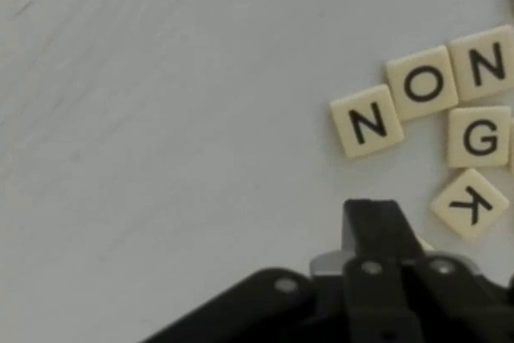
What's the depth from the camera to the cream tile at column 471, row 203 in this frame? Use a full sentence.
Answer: The depth of the cream tile at column 471, row 203 is 20 cm.
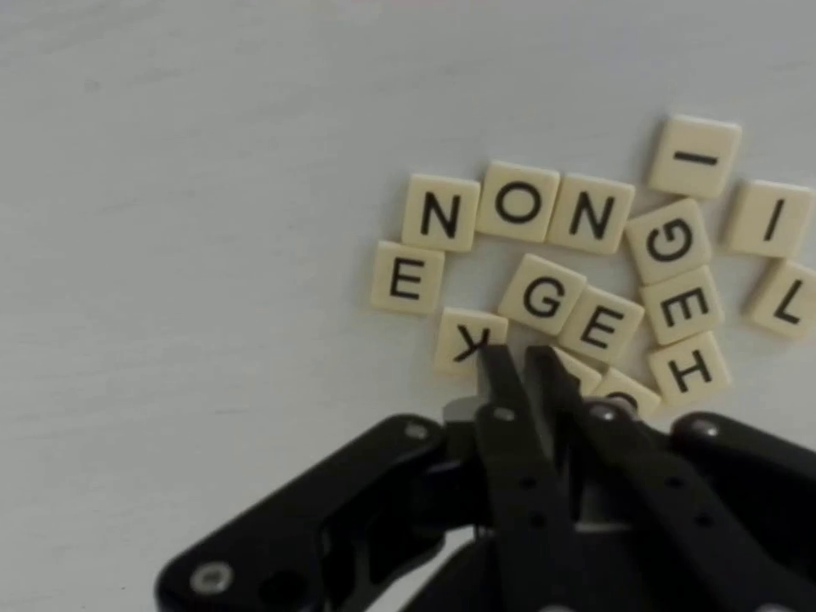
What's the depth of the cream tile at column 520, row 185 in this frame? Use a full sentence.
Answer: The depth of the cream tile at column 520, row 185 is 16 cm.
